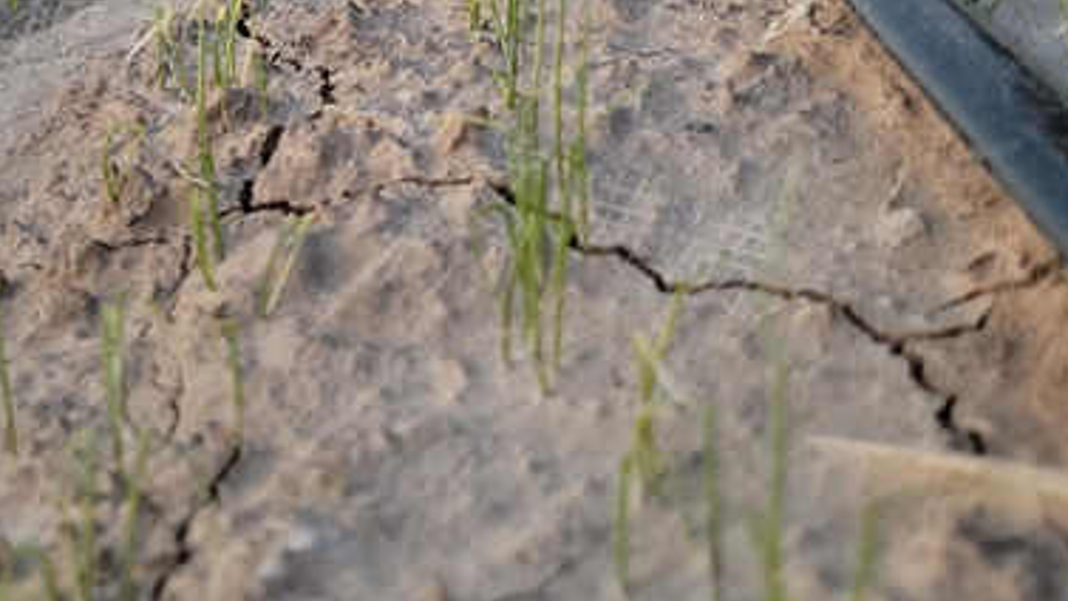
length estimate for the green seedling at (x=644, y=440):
3.9 cm
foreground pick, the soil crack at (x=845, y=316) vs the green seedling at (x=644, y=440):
the green seedling
